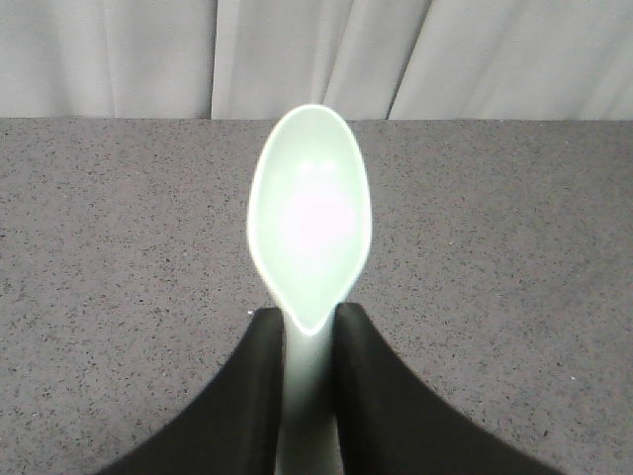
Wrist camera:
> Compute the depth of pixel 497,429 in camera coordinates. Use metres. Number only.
0.402
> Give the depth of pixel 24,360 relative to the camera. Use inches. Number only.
14.8
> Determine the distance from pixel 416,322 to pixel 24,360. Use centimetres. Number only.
32.6
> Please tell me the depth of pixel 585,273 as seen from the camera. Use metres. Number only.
0.524
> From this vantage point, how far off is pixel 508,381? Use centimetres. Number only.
43.0
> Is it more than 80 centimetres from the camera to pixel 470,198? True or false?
false
